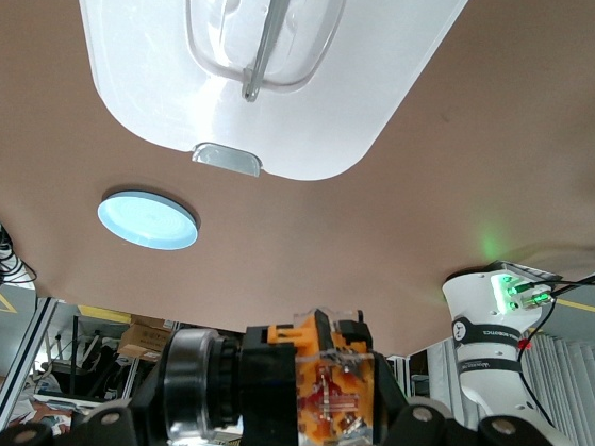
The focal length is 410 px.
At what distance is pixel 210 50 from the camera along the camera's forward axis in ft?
0.975

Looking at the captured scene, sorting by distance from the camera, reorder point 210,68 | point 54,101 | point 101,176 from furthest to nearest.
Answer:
point 101,176 → point 54,101 → point 210,68

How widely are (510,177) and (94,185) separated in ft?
2.245

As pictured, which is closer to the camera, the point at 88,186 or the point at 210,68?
the point at 210,68

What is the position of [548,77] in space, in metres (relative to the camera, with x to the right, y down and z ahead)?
(0.284, -0.165, 0.458)

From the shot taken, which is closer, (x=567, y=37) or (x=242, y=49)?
(x=242, y=49)

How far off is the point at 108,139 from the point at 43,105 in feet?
0.302

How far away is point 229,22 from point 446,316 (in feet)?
3.324

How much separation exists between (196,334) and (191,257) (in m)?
0.817

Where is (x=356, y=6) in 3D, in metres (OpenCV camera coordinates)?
(0.037, -0.138, 0.260)

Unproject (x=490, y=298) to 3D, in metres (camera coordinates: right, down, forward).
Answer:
(0.380, 0.149, 0.807)

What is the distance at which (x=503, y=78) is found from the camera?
1.524 feet

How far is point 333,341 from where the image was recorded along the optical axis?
0.417 feet

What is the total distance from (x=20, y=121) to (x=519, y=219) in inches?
31.58

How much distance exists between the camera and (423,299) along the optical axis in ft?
3.334

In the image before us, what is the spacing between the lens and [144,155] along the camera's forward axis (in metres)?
0.639

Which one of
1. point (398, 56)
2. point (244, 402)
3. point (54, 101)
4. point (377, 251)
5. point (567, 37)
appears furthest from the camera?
point (377, 251)

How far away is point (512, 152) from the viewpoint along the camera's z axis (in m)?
0.563

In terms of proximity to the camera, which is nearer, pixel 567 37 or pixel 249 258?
pixel 567 37

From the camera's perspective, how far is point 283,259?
0.894 metres

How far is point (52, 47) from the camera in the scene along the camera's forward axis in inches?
19.02

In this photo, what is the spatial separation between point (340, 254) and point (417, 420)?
753 millimetres

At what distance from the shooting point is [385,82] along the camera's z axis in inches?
12.13
